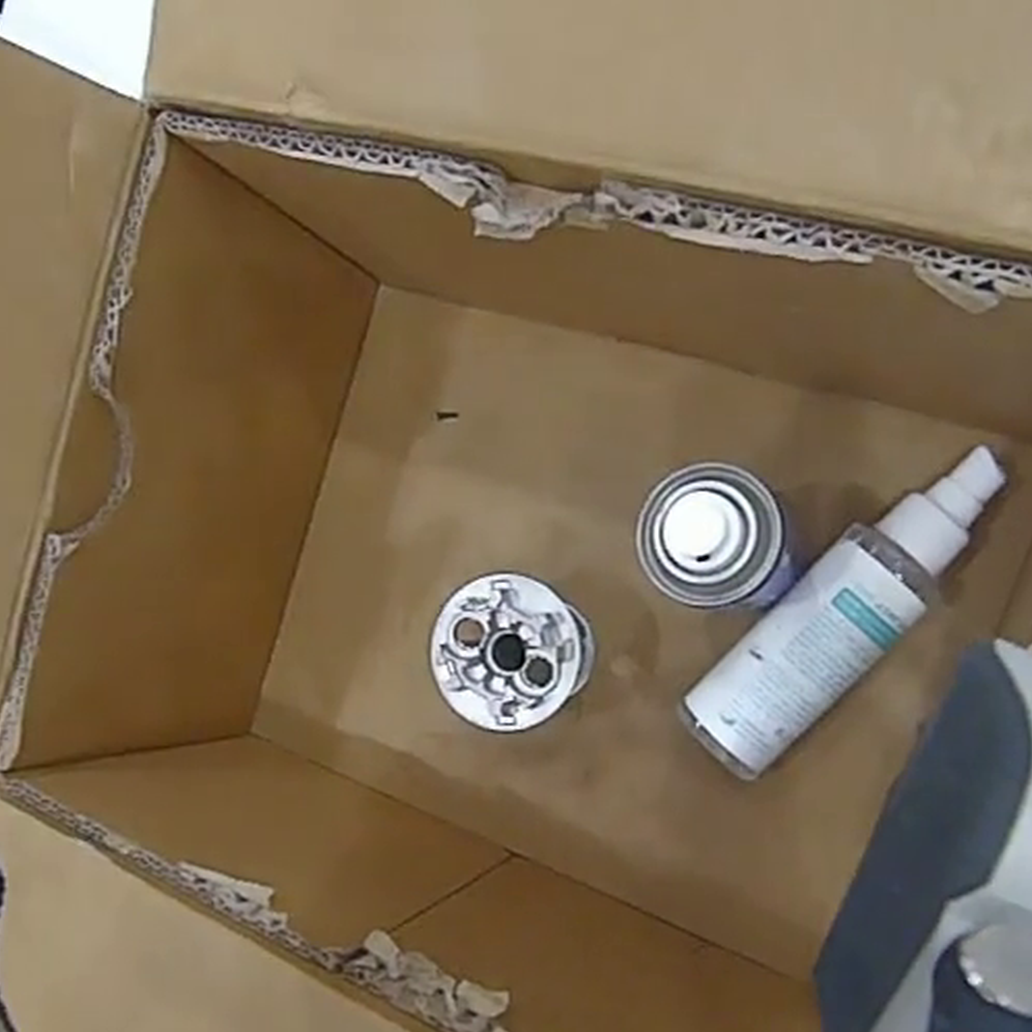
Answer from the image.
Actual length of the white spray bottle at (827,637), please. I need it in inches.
5.7 inches
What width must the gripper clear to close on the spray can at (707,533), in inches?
2.0 inches
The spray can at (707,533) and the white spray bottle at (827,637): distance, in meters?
0.059 meters
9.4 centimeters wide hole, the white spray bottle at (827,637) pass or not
Yes
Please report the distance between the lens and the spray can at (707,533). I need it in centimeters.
33.0 centimeters
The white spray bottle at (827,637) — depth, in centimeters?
34.4 centimeters
